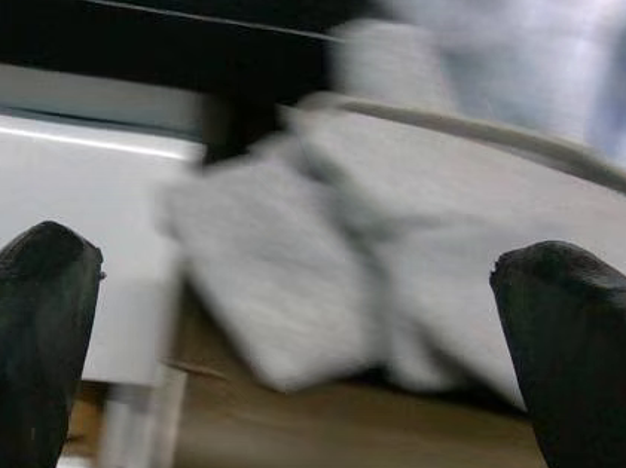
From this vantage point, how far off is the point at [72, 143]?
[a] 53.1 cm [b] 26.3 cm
b
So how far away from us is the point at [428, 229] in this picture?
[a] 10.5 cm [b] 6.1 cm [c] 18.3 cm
c
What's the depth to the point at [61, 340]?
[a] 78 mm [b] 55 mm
a
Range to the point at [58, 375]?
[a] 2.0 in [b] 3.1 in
b
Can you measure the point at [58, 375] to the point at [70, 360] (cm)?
0.6 cm.
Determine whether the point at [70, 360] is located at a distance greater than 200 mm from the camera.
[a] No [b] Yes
a
